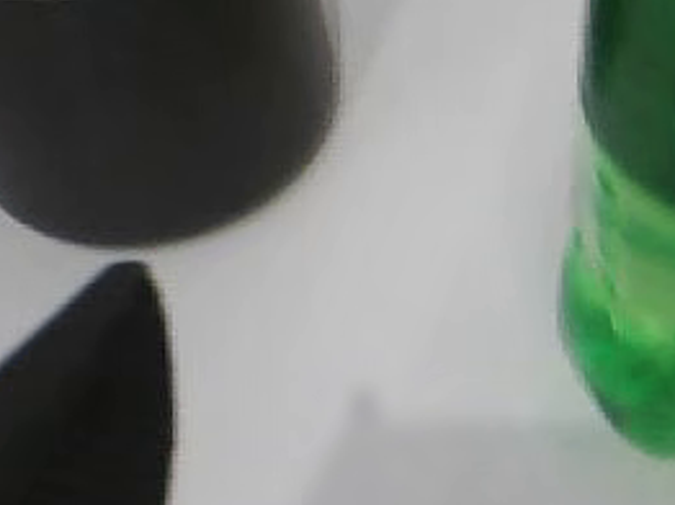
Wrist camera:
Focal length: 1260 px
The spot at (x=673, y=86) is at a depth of 0.157 m.
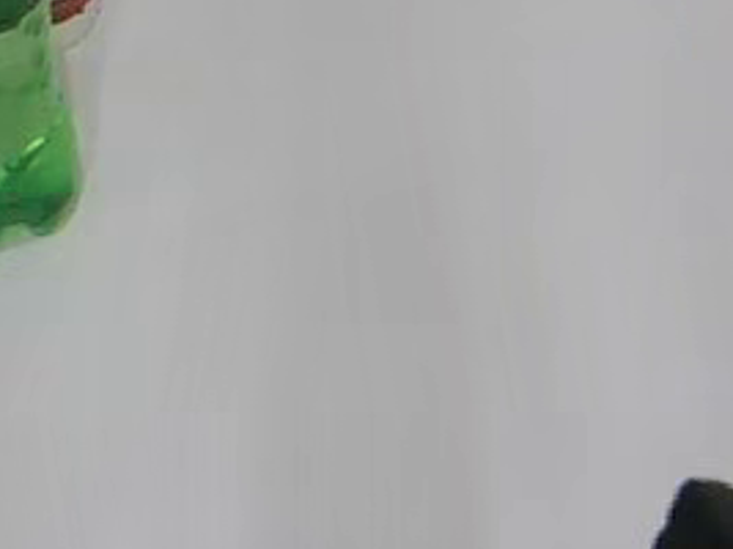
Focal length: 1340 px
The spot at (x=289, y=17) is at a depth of 0.470 m.
